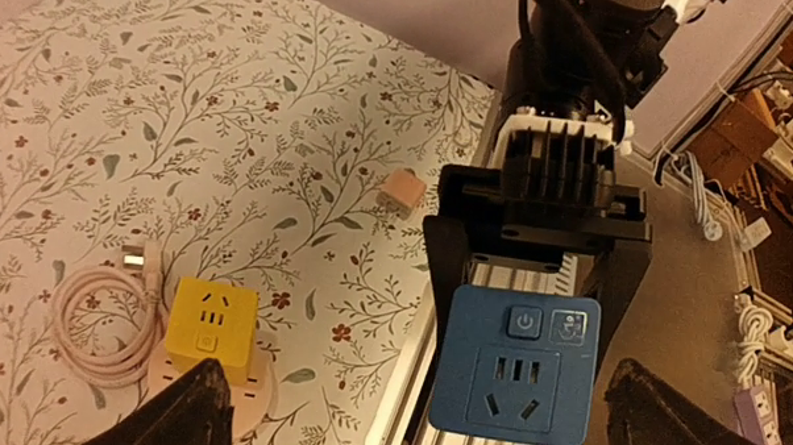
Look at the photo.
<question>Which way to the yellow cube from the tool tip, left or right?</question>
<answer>left</answer>
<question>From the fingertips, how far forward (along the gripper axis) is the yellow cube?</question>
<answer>14.4 centimeters</answer>
